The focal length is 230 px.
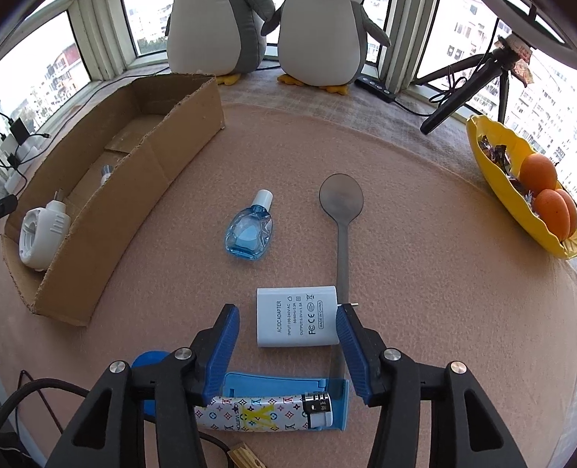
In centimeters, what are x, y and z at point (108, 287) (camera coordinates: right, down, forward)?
(-14.8, 4.1, 14.6)

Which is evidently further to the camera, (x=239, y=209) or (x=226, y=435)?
(x=239, y=209)

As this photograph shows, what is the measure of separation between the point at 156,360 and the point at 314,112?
0.950ft

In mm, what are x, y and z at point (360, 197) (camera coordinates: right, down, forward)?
(60, -32, 190)

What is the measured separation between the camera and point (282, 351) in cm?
13.2

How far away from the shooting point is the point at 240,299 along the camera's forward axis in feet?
0.485

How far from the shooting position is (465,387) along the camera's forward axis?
4.7 cm

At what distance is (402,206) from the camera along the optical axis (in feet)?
0.617

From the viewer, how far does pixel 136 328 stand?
0.437ft

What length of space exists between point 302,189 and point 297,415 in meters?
0.166

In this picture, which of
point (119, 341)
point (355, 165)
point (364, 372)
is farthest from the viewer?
point (355, 165)

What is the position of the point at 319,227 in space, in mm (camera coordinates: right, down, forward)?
(23, -5, 175)

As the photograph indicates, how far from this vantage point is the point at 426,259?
0.538 feet

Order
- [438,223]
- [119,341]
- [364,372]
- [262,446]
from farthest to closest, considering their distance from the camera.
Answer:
[438,223] → [119,341] → [262,446] → [364,372]

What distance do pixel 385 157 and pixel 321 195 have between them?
9.1cm

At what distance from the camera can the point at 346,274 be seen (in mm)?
157

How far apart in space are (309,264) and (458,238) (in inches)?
5.68

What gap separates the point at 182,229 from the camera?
6.80 inches

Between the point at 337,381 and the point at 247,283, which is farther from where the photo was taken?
the point at 247,283

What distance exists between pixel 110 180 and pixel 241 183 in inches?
4.27

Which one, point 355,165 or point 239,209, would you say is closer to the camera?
point 239,209

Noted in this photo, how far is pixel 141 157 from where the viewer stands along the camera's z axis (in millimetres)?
140
